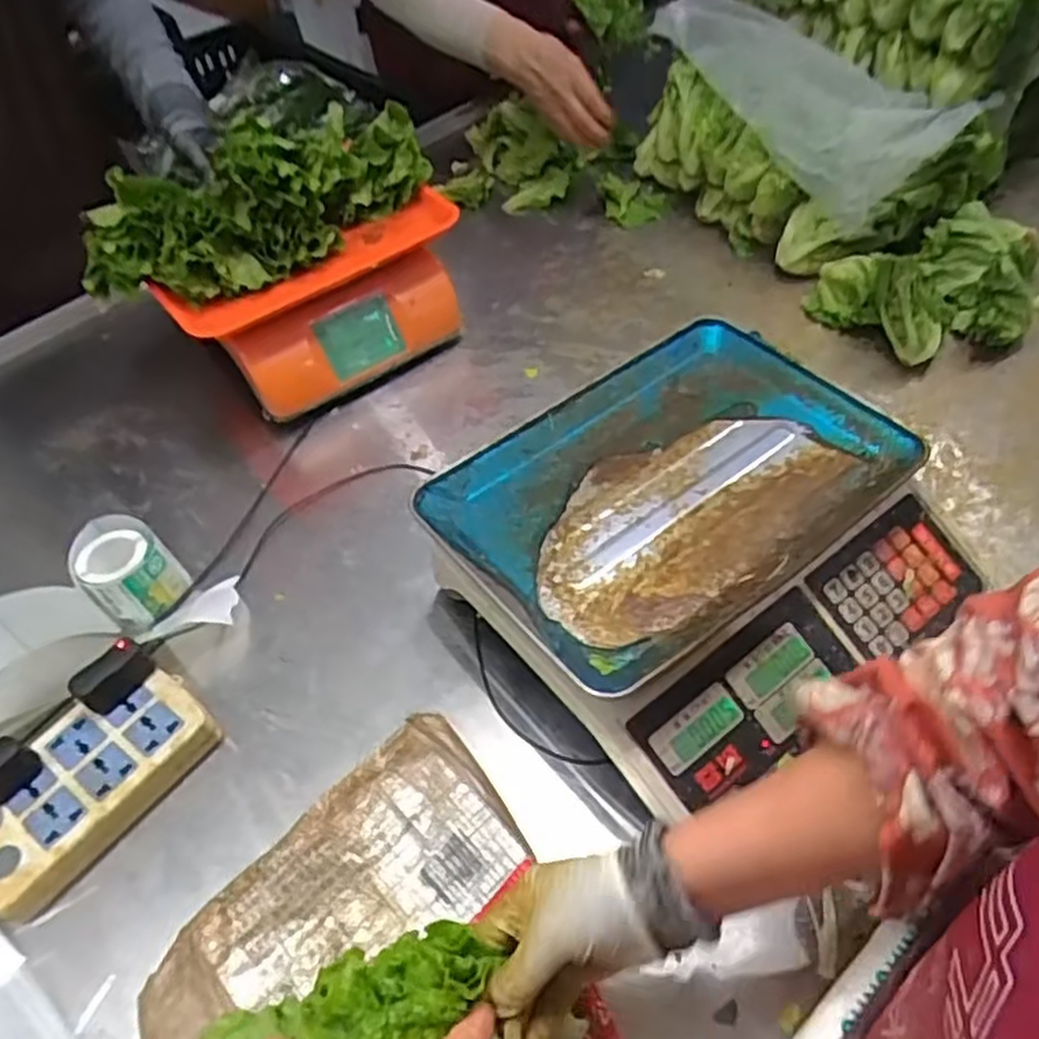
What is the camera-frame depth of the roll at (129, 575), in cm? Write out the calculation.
Edge pixels: (84, 525), (171, 611)
Real size across the line of sight ≈ 10.5 cm
Size in the image = √((171 - 84)² + (611 - 525)²) = 122 px
Focal length ≈ 790 px
Depth = focal length × real size / size in the image = 790 × 10.5 / 122 = 68.0 cm
